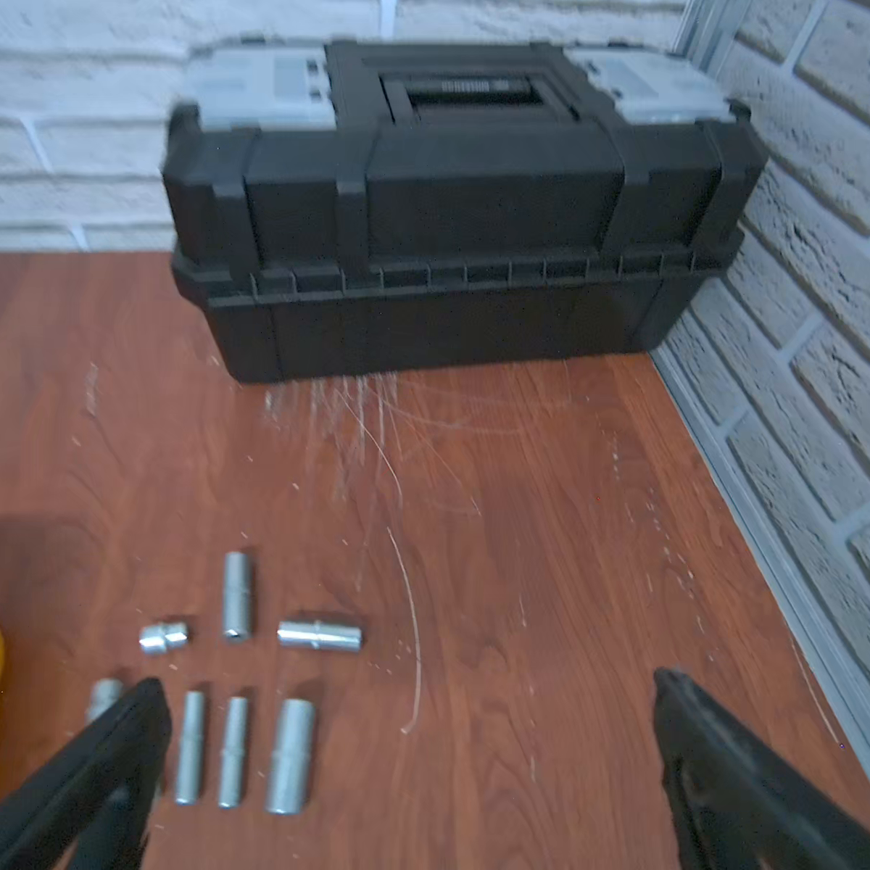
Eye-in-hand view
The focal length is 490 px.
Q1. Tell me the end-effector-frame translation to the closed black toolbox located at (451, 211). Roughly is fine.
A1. You'd move 2 cm right, 6 cm up and 28 cm forward.

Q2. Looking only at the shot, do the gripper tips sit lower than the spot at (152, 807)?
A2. No.

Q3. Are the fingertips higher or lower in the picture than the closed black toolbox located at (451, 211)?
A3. In the picture, the fingertips appear lower than the closed black toolbox located at (451, 211).

